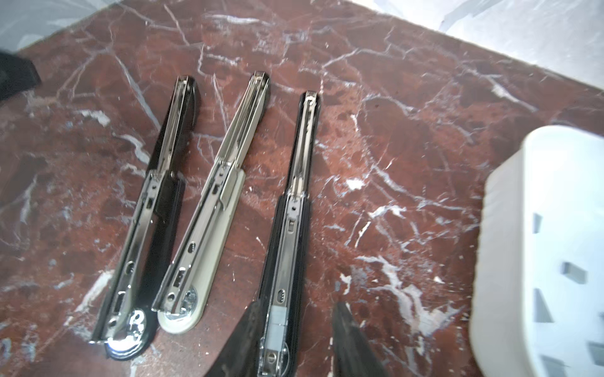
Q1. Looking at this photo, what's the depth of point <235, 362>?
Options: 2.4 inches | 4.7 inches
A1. 2.4 inches

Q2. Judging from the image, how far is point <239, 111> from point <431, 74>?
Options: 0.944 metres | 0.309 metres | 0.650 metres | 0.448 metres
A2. 0.309 metres

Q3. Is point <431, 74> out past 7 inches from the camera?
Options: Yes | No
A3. Yes

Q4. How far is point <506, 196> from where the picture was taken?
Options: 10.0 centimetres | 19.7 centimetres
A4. 19.7 centimetres

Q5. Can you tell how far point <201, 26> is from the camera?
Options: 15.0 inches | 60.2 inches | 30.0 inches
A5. 15.0 inches

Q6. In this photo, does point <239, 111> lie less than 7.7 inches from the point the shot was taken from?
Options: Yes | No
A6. No

